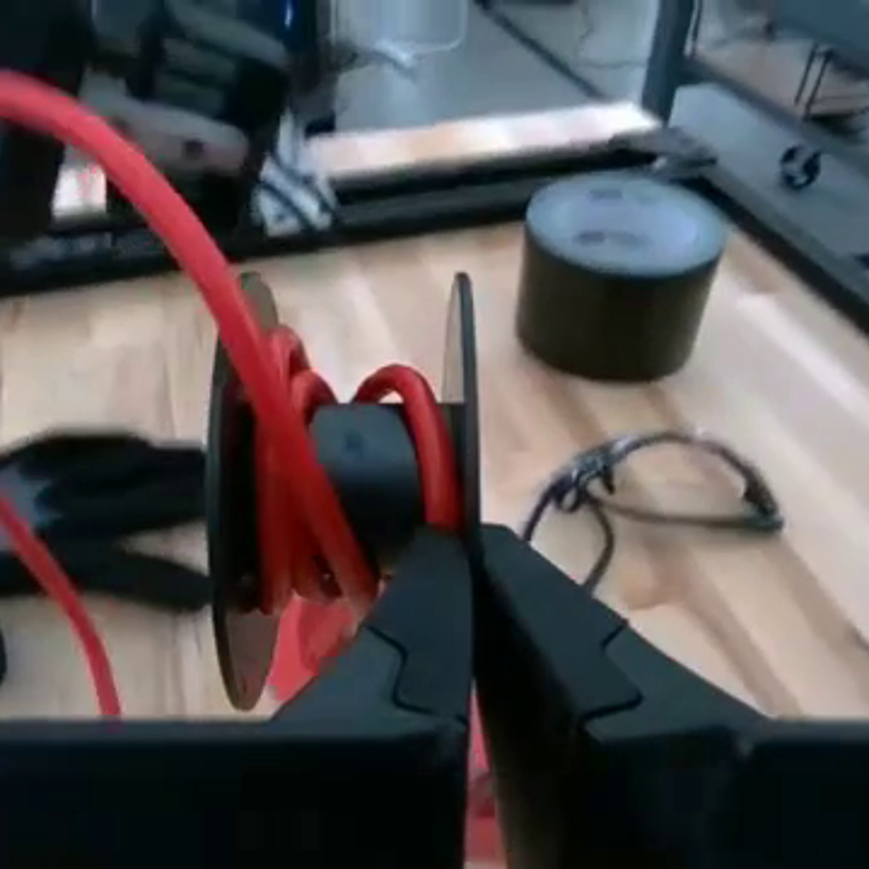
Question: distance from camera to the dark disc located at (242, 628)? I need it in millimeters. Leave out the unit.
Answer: 110

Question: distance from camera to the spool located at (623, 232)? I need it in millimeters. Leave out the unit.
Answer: 423

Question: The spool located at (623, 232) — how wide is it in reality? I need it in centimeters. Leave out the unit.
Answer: 9.8

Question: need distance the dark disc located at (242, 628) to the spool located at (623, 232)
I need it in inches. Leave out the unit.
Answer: 14.6

